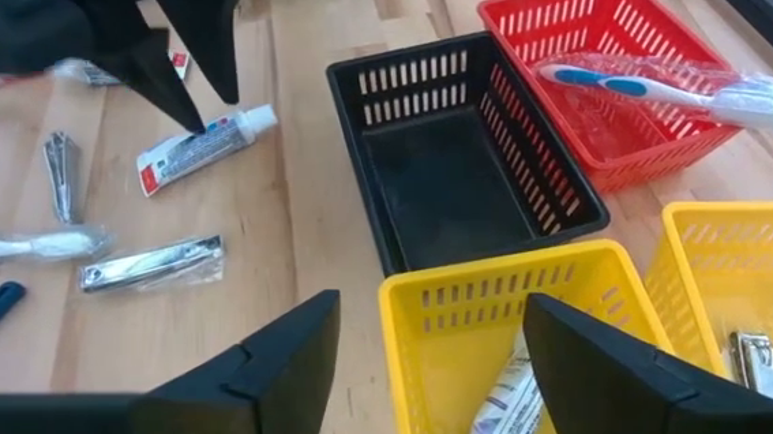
<question>On which side, left or right, of the fingers is the wrapped tube near (505, 407)?
Options: right | left</question>
<answer>right</answer>
<question>Would you say the end effector should go up or down, in its camera view, to point directly at the clipper near (751, 359)?
Options: down | up</question>
<answer>down</answer>
<question>How far in the gripper's pointing direction does the black bin near (443, 161) lie beyond the fingertips?
Options: 9.7 cm | 4.8 cm | 40.6 cm | 19.9 cm</question>
<answer>19.9 cm</answer>
<question>The clipper near (751, 359), left or right of the fingertips, and how much?
Options: right by 16.3 cm | left by 16.3 cm</question>
<answer>right by 16.3 cm</answer>
<question>What's the horizontal offset of the black bin near (443, 161) from the tool tip in this view?</question>
<answer>right by 1.8 cm</answer>
<question>From the hand camera, give the toothbrush near (650, 89)'s vertical offset from the gripper centerline.
Options: down by 4.3 cm | up by 4.3 cm</question>
<answer>up by 4.3 cm</answer>
